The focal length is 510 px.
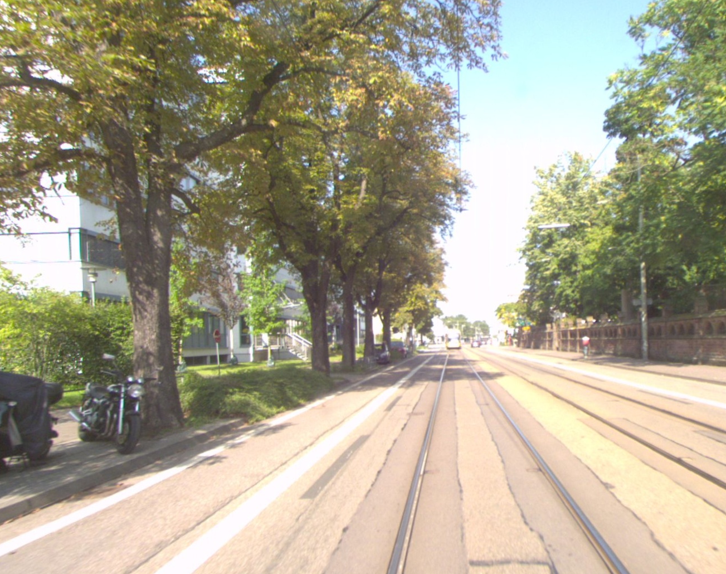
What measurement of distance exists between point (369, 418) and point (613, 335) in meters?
26.7

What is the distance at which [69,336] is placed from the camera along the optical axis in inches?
688

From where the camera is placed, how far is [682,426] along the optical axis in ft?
26.1

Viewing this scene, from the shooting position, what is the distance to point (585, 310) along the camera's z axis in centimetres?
4557

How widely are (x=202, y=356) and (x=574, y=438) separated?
38671 millimetres

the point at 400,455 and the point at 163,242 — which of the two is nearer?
the point at 400,455

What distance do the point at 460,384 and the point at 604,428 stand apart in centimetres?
909

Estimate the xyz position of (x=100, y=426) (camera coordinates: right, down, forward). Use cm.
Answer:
(-379, 212, 810)

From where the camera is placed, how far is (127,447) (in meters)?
7.47

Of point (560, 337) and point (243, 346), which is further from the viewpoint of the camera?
point (560, 337)

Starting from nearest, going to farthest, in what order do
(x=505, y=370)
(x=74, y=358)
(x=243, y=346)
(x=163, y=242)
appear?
(x=163, y=242) < (x=74, y=358) < (x=505, y=370) < (x=243, y=346)

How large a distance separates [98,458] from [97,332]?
12.5 meters

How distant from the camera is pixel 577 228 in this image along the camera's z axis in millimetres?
53785

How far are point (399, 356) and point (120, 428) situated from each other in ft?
116

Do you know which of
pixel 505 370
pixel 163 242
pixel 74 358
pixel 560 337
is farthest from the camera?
pixel 560 337

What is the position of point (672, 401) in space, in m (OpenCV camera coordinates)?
(7.55, 2.73, 11.03)

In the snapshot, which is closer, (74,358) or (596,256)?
(74,358)

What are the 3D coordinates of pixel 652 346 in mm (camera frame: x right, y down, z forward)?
(15428, 3042, 24523)

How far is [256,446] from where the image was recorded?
8819 mm

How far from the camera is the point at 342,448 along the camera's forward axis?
7.80m

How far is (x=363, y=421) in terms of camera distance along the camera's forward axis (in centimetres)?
1057

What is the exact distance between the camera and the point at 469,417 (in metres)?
10.3

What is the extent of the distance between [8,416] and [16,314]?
11078 millimetres
